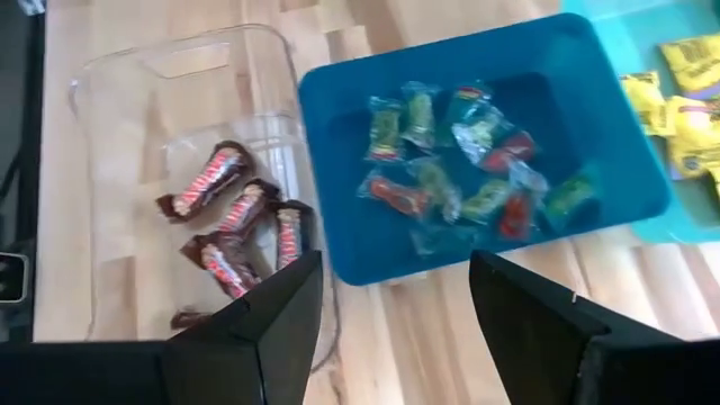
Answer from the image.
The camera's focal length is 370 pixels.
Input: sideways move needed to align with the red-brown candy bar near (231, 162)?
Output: 13.6 cm to the left
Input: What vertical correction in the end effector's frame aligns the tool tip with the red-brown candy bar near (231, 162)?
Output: 2.8 cm down
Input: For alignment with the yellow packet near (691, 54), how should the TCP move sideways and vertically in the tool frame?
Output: 30.1 cm to the right, 6.7 cm up
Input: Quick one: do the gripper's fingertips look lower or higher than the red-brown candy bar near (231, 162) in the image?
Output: lower
